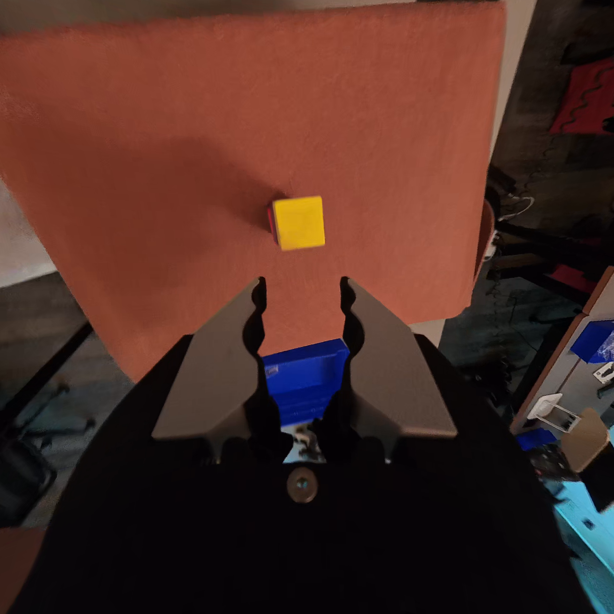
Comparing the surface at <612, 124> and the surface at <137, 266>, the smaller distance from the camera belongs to the surface at <137, 266>.
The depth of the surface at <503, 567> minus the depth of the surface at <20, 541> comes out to -13.5 centimeters.
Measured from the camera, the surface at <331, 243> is 24.1 centimeters away.
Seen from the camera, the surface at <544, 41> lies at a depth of 125.8 centimeters.
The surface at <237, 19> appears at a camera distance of 17.0 centimeters.
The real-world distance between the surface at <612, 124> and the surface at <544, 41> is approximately 56.7 centimeters.
